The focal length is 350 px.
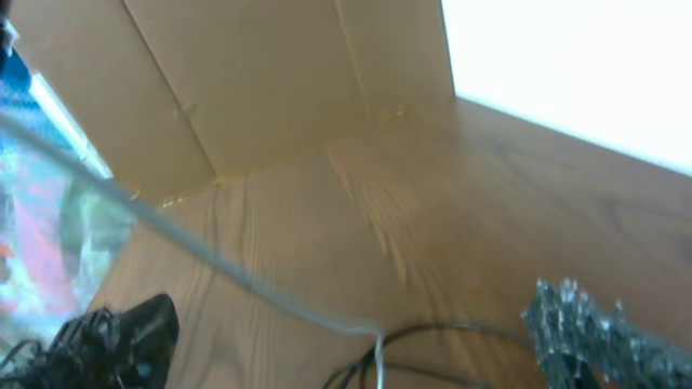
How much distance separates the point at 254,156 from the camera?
81.6 cm

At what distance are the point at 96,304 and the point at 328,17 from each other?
66.7 cm

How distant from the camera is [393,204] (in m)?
0.527

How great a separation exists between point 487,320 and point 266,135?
62.3 cm

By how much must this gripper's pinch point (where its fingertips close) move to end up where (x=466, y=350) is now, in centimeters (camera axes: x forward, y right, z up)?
(20.6, 10.7, -10.2)

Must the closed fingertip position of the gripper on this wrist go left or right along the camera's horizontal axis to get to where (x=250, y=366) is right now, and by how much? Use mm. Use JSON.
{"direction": "left", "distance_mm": 94}

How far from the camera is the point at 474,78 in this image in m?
0.743

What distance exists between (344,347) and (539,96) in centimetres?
50.8

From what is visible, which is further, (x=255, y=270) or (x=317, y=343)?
(x=255, y=270)

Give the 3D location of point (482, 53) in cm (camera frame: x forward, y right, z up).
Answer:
(68.2, 27.4, 27.2)

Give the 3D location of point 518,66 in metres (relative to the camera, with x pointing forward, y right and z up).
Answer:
(0.601, 0.303, 0.218)

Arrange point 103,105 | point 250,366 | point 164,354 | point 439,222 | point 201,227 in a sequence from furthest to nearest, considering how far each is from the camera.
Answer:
1. point 103,105
2. point 201,227
3. point 439,222
4. point 250,366
5. point 164,354

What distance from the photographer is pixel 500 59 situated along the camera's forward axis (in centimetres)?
63.9

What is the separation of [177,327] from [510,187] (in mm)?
470

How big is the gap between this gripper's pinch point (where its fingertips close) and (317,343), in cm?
28.6

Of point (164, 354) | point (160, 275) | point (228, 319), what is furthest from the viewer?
point (160, 275)

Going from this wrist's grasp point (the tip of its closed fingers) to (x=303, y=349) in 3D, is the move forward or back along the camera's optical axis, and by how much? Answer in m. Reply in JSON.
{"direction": "forward", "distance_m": 0.258}

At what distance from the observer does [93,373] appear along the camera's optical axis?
65 mm

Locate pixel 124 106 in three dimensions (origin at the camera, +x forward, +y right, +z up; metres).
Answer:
(0.720, -0.450, 0.178)

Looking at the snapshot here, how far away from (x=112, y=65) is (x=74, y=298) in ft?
1.952

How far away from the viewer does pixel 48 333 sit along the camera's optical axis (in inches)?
35.31

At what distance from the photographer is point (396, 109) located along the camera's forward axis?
837 millimetres

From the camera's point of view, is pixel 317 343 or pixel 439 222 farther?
pixel 439 222

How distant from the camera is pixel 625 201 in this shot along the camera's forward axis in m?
0.391

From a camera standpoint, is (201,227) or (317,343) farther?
(201,227)

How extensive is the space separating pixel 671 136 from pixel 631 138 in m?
0.049

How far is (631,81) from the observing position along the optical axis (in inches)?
16.51
